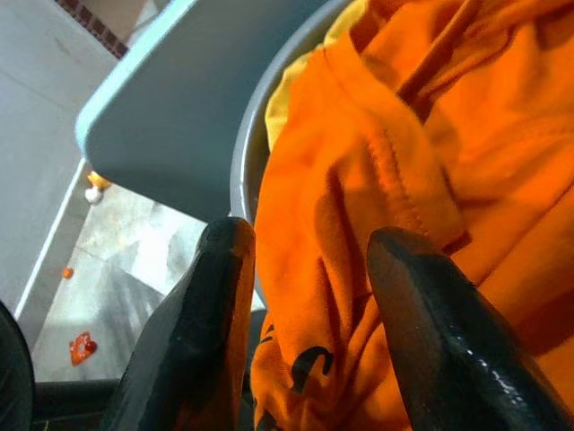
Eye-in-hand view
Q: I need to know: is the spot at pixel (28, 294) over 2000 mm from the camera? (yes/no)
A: no
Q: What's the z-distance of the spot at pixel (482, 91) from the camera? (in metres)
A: Around 0.148 m.
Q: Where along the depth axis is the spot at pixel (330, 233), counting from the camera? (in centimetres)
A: The camera is 14.1 cm from the spot at pixel (330, 233).
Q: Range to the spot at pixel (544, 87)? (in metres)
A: The depth is 0.137 m.
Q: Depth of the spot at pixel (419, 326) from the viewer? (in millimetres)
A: That's 69 mm.
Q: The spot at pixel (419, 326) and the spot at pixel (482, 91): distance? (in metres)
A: About 0.121 m apart.
